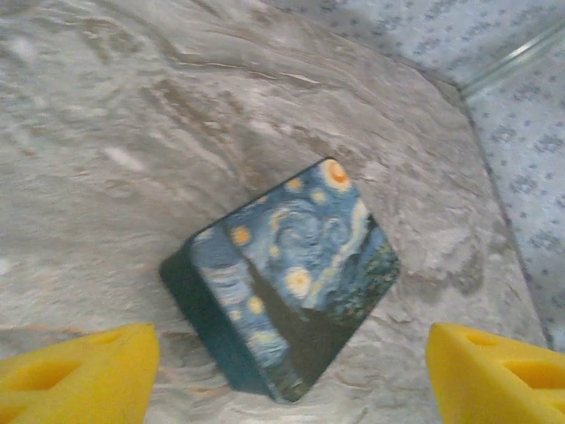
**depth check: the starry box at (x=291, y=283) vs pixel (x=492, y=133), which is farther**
pixel (x=492, y=133)

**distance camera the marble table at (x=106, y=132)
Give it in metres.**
0.284 metres

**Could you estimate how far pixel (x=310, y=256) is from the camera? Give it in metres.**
0.265 metres

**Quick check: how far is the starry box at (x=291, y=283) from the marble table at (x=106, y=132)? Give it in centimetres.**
19.5 centimetres

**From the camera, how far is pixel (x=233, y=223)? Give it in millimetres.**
237 millimetres

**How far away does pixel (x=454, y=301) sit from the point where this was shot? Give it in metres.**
0.483 metres

